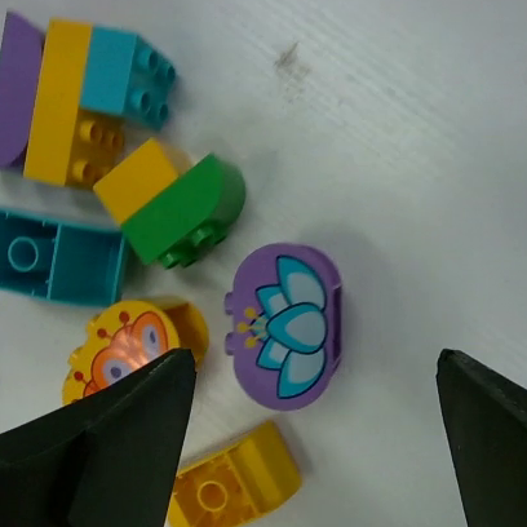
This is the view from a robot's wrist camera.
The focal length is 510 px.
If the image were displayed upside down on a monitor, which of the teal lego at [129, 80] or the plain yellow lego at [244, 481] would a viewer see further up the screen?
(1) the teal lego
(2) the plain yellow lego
2
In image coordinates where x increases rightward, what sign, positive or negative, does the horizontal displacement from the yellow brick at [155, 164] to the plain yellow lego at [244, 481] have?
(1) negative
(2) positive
2
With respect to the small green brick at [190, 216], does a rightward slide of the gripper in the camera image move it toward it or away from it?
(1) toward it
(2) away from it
2
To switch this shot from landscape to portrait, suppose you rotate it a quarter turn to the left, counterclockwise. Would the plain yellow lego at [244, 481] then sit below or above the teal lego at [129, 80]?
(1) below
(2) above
2
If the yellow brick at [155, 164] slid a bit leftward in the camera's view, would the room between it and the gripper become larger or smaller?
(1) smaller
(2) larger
2
